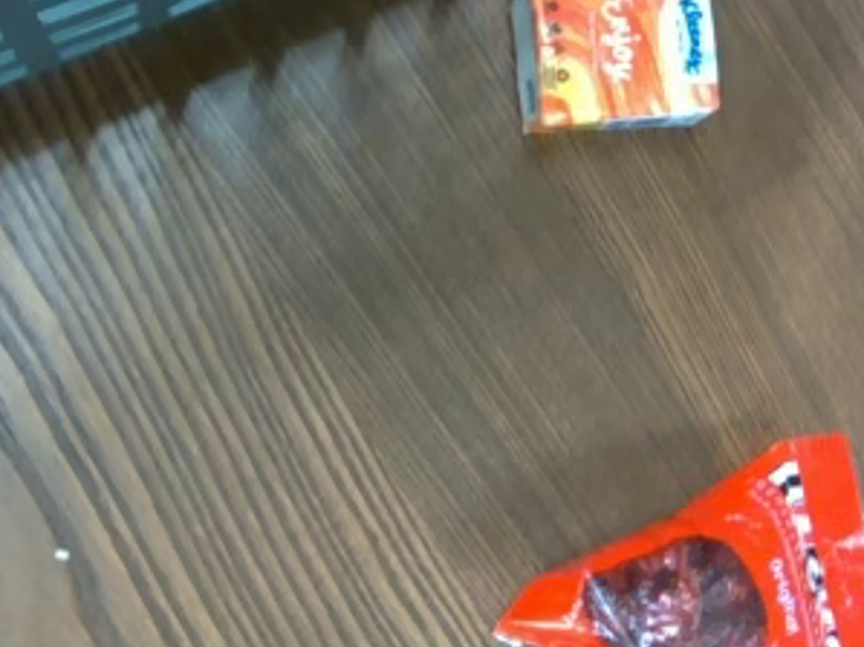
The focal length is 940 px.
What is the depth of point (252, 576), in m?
0.347
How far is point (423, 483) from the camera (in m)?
0.361
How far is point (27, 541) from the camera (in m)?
0.330
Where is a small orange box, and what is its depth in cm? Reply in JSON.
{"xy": [616, 36], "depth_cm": 34.6}
